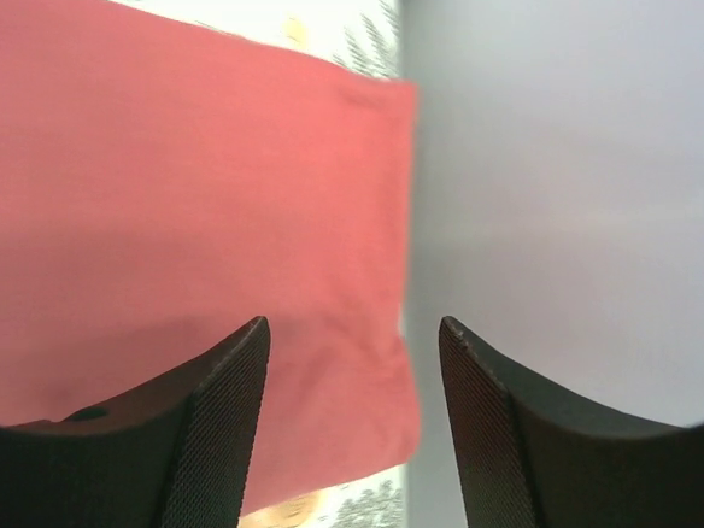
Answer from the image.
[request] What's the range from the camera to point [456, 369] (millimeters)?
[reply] Looks like 124 millimeters.
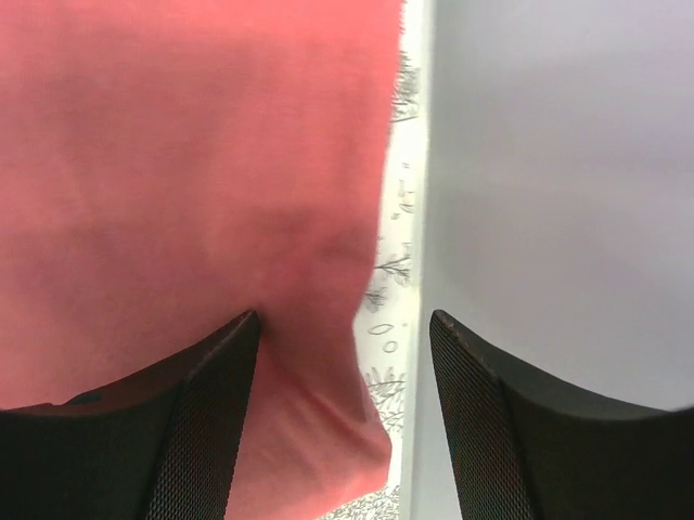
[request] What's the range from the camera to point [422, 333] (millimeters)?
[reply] Looks like 207 millimeters.
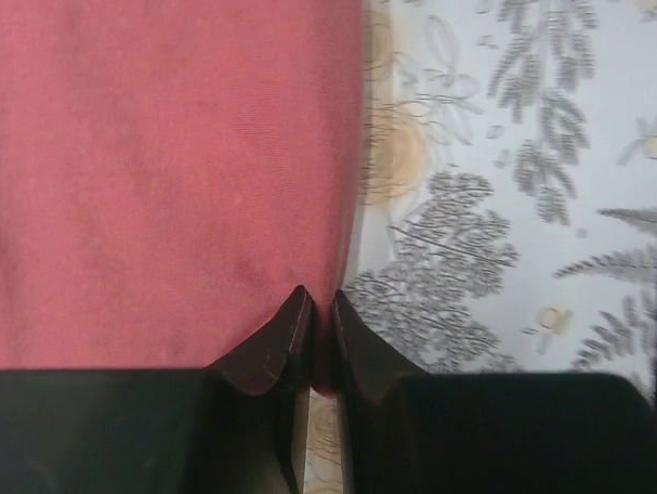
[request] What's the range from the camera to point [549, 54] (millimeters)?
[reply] Looks like 156 millimeters.
